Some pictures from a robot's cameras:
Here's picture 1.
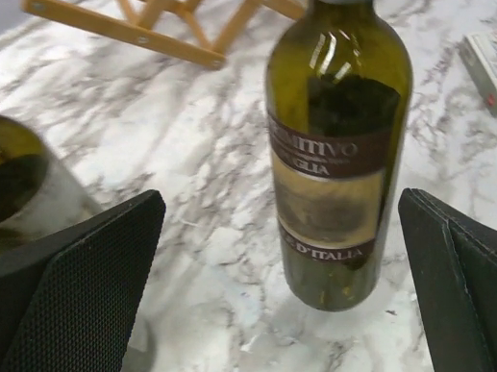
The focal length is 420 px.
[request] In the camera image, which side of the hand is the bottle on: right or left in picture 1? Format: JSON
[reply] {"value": "right"}
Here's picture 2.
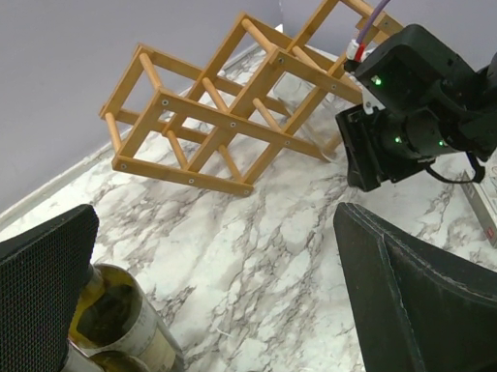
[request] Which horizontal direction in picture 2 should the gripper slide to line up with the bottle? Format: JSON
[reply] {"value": "left"}
